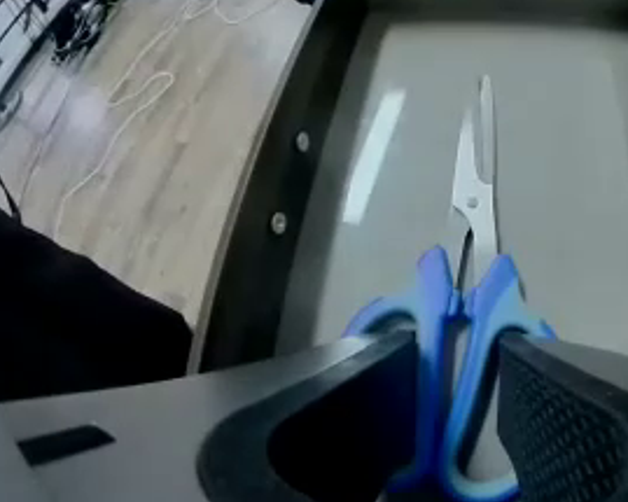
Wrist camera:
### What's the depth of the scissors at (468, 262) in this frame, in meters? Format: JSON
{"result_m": 0.123}

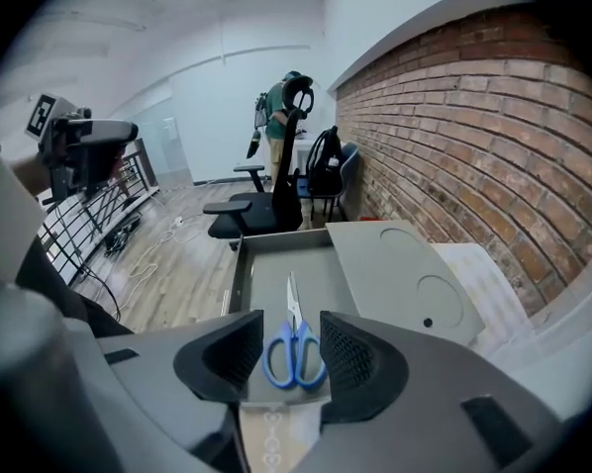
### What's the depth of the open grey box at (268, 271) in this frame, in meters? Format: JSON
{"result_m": 0.241}

